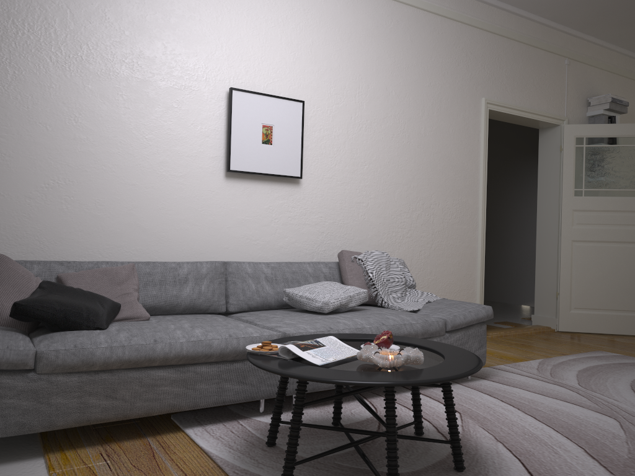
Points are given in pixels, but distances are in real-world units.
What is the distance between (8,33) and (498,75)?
405cm

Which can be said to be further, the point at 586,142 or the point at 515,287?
the point at 515,287

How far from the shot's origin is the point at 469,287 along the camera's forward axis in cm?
509

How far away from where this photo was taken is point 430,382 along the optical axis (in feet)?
5.97

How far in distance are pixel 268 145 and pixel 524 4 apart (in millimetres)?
3078

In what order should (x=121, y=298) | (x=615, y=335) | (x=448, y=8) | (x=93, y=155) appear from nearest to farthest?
(x=121, y=298) → (x=93, y=155) → (x=448, y=8) → (x=615, y=335)

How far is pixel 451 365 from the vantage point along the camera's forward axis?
2050mm

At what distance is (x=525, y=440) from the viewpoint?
8.19 ft

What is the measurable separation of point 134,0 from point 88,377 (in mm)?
2399

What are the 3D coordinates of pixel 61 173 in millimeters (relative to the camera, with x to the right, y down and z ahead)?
(-1639, -385, 3234)

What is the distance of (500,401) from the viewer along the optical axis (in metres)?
3.10

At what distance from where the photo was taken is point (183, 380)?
2480mm

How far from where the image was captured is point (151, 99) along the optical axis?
351cm

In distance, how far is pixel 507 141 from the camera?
342 inches

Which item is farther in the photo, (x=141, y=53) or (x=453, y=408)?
(x=141, y=53)

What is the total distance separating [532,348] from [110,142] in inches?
147

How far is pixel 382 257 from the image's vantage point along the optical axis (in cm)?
395

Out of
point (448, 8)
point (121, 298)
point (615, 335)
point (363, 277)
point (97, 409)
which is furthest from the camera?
point (615, 335)

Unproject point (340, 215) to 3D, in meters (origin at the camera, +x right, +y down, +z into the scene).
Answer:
(0.01, -0.18, 4.31)

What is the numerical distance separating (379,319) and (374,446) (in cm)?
93

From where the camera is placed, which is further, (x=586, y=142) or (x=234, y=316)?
(x=586, y=142)

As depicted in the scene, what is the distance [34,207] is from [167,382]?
4.84ft

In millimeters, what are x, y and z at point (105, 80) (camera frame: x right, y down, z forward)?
(-1434, -965, 3360)
